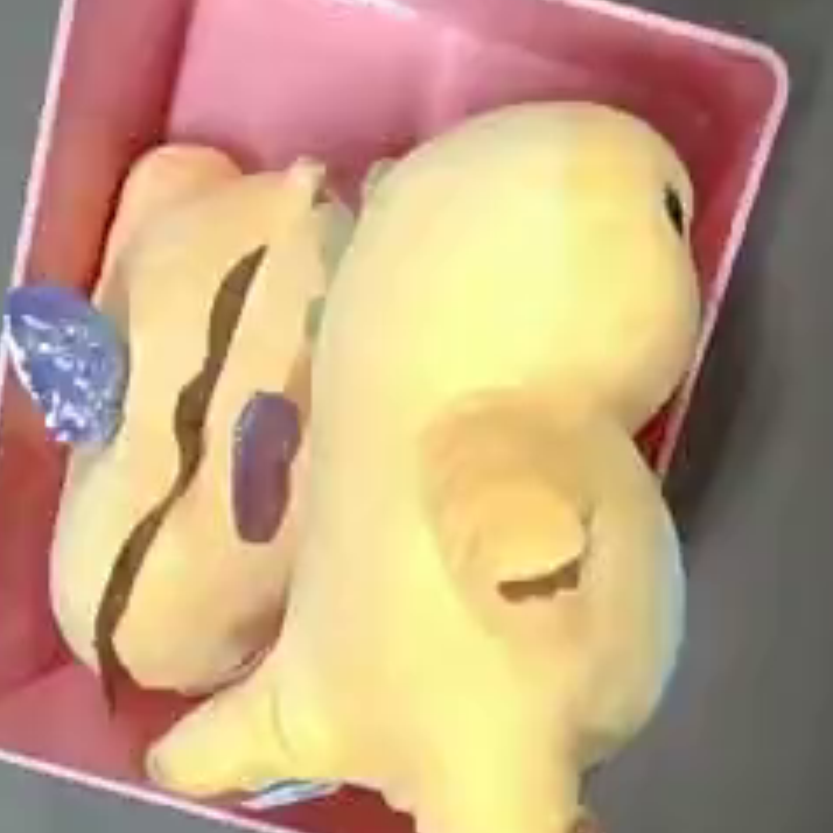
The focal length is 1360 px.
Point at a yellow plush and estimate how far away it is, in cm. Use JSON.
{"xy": [484, 607], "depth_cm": 38.0}
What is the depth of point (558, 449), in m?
0.39
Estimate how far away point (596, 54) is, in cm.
50.7
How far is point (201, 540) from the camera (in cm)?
46.6
